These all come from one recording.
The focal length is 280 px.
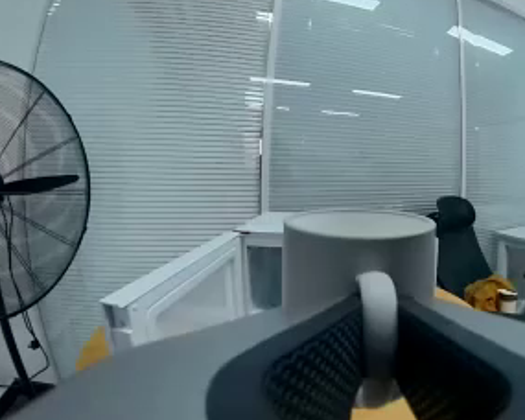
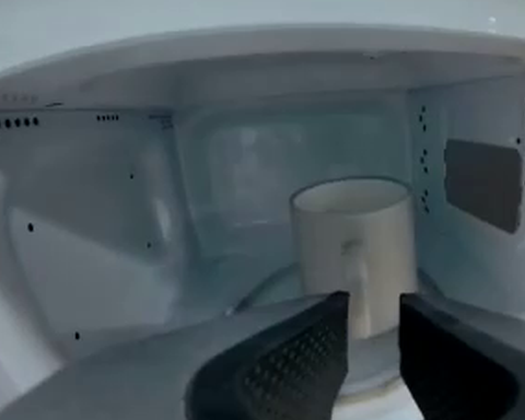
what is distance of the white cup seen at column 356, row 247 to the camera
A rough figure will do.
144 mm
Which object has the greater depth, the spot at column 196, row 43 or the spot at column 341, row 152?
the spot at column 341, row 152
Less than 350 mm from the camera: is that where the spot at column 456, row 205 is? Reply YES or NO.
YES
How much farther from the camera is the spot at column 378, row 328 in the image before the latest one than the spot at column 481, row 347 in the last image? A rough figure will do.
45 mm
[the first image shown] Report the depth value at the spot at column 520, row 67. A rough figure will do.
1179 mm
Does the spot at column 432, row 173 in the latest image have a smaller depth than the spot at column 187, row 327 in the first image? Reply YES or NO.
YES
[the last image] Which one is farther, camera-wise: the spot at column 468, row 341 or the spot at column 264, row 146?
the spot at column 264, row 146
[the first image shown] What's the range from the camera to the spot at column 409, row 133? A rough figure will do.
1211 mm
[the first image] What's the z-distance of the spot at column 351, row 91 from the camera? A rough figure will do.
1166 mm
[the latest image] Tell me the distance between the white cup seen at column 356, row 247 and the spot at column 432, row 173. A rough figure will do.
192 mm
